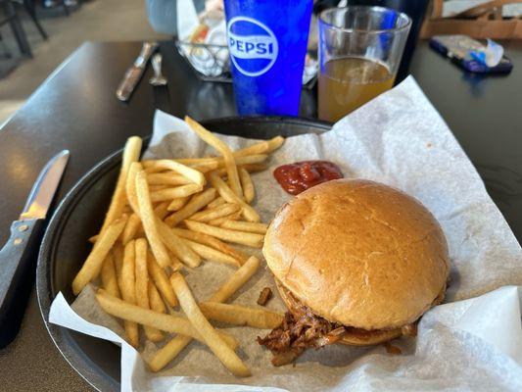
| distance between the pulled pork sandwich seen at (352,266) and the glass of beer seen at (357,56) (mm) | 217 |
| the glass of beer seen at (357,56) distance from lens (mm) | 474 |
| the pulled pork sandwich depth (from camera) (mm) | 327 |
| the spot at pixel (491,171) depth (mm) | 449 |
| the spot at pixel (388,211) camera depth (mm) | 346 |
| distance from camera to the spot at pixel (324,287) (mm) | 328 |
| sensor-to-spot at pixel (129,254) distance (mm) | 381 |
